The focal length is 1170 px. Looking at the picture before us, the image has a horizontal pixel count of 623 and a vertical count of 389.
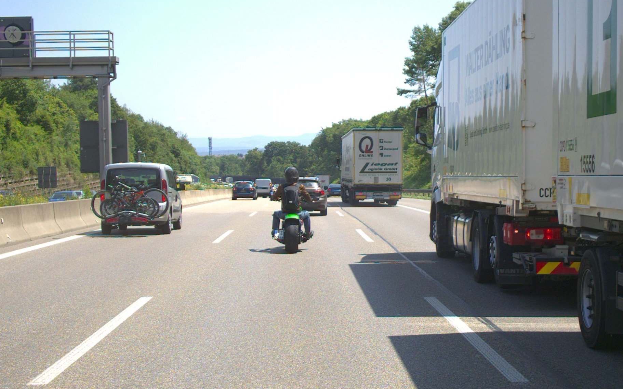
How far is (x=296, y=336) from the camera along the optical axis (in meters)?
11.0

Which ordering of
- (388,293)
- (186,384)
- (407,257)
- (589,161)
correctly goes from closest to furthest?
1. (186,384)
2. (589,161)
3. (388,293)
4. (407,257)

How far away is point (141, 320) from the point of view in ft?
39.7

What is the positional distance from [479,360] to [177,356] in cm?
252

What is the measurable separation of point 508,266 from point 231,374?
7.19 m

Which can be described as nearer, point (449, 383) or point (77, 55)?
point (449, 383)

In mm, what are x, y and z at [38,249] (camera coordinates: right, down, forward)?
(-5415, 1090, 23255)

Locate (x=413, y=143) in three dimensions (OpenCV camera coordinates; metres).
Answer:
(5.14, -2.53, 58.72)

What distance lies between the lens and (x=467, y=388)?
8.34 metres

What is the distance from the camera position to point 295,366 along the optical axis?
30.3 feet

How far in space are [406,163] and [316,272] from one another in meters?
41.1

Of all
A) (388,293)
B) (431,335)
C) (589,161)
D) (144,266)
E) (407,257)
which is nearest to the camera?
(589,161)

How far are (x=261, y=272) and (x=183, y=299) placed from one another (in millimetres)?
4216

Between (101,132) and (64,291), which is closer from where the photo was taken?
(64,291)

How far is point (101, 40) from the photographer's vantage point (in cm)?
4471

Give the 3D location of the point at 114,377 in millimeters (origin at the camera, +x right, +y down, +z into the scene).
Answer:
(-1456, 1347, 8665)

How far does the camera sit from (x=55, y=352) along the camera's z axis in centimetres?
992

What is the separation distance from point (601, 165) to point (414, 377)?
2.51 m

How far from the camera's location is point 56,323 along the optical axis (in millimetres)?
11883

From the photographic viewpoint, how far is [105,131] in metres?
45.0

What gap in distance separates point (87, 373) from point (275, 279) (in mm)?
8131

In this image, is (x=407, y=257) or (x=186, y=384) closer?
(x=186, y=384)

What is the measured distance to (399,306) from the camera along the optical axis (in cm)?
1357
